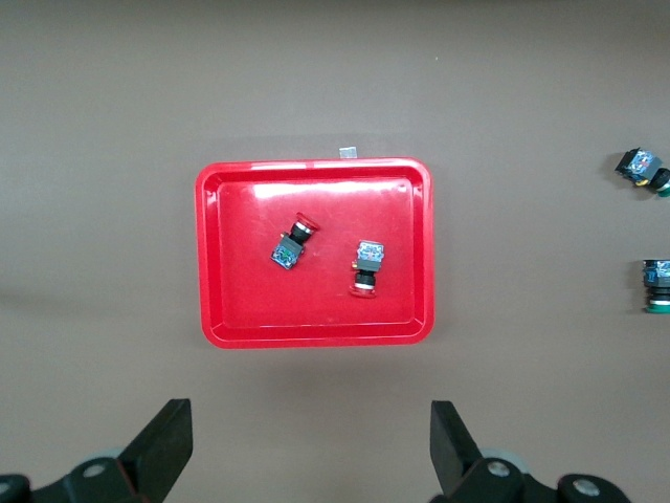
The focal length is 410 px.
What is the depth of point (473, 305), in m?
0.606
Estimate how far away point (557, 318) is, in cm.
60.7
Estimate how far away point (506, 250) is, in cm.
60.0
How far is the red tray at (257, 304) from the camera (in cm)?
58.2
